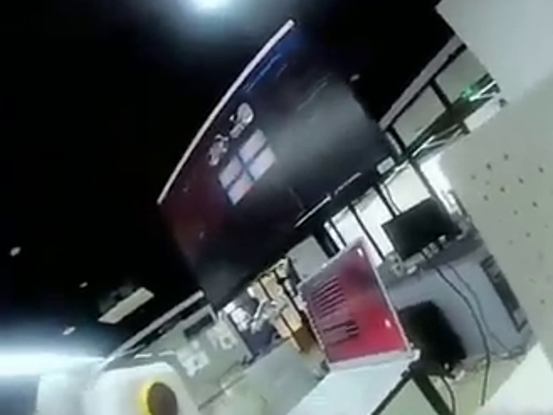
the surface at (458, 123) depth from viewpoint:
12.1 feet
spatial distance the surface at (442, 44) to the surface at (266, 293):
13.1 feet
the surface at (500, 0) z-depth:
6.7 feet
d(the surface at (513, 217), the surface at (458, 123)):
13.0 feet
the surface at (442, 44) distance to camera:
10.6 feet
